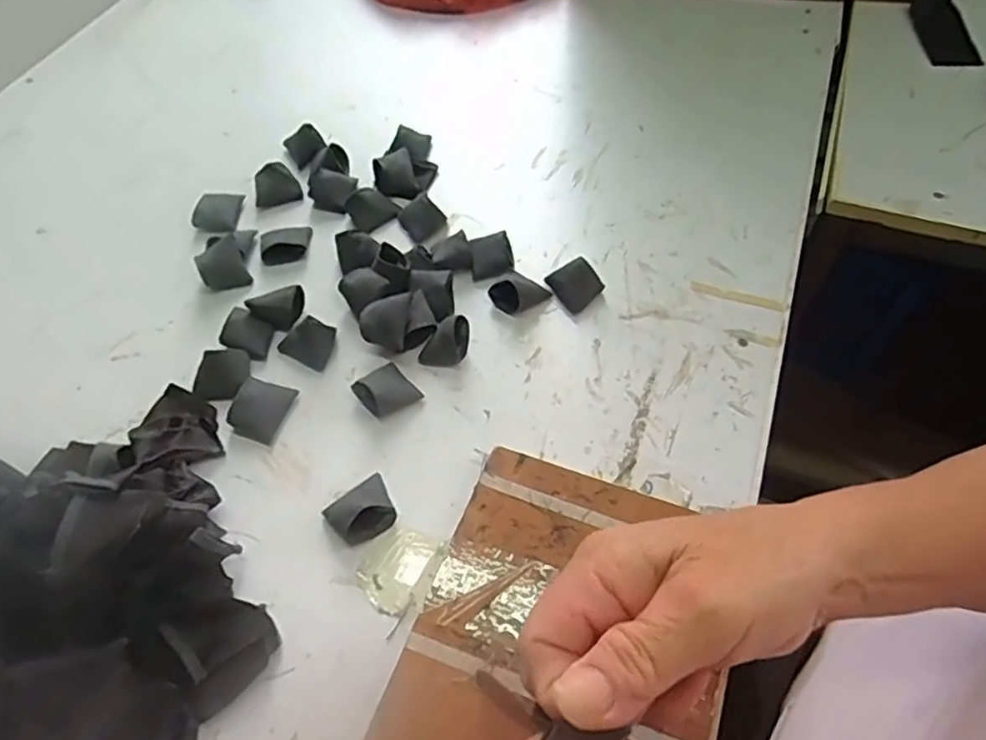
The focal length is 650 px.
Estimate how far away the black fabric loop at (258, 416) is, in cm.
47.8
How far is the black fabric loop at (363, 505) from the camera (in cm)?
43.0
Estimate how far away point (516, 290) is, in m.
0.518
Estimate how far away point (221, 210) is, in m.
0.584
